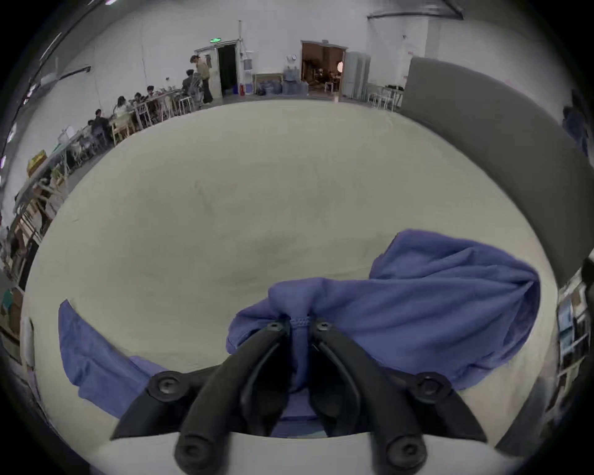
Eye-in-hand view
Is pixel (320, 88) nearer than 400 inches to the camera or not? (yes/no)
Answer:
yes
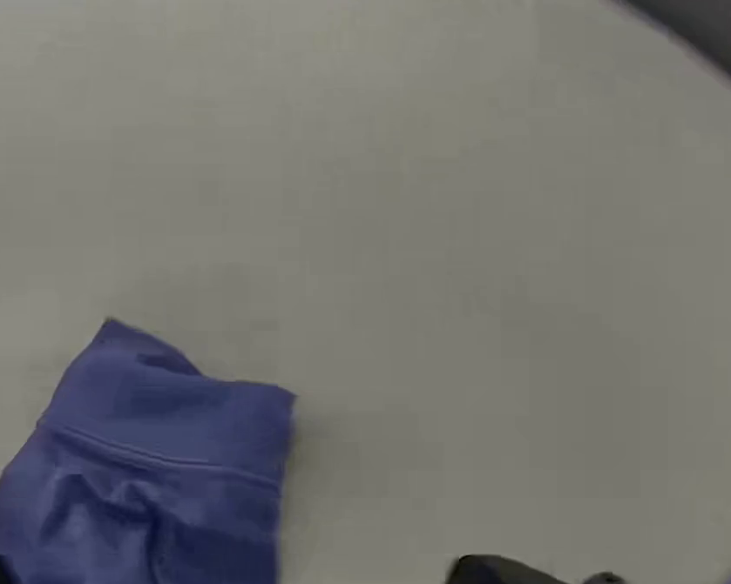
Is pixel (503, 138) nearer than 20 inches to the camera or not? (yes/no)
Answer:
yes
